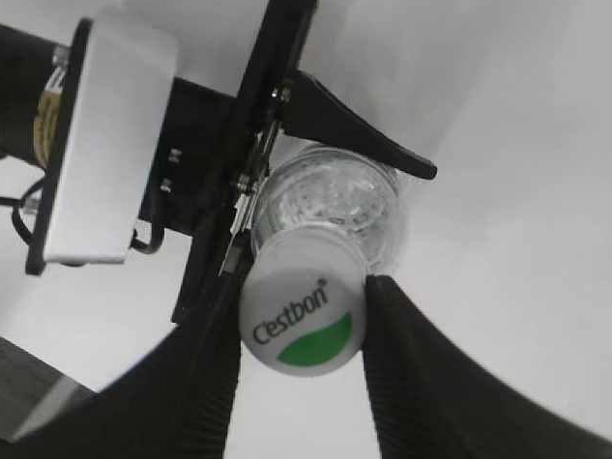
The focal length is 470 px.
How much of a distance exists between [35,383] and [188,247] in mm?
1215

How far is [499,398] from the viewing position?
2.77 inches

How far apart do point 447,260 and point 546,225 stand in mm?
57

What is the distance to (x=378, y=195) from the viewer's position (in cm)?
17.0

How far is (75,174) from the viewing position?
128 millimetres

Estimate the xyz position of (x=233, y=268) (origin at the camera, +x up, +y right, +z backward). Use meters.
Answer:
(-0.018, -0.033, -0.220)

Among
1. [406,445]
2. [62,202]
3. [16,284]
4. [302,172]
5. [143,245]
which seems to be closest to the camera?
[406,445]

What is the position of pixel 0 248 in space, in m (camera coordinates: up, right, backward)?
(-0.013, -0.211, -0.333)

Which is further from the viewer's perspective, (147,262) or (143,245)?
(147,262)

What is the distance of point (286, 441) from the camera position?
33.3 centimetres

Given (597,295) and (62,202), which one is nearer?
(62,202)

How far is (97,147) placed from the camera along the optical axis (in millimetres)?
126

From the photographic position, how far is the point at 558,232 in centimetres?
26.5

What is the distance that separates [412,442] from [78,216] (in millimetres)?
104

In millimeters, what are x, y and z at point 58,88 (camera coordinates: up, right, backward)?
(55, -97, -186)

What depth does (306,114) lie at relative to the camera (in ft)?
0.62

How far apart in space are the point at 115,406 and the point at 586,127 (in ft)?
0.86

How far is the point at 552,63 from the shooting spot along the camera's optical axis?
24.5 cm

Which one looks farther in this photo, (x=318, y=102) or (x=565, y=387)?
(x=565, y=387)

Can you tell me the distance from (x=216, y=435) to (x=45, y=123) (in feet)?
0.49

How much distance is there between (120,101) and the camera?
123mm

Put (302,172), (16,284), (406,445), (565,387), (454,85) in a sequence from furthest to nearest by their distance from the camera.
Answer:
(16,284) → (565,387) → (454,85) → (302,172) → (406,445)

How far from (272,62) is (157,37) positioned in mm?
70
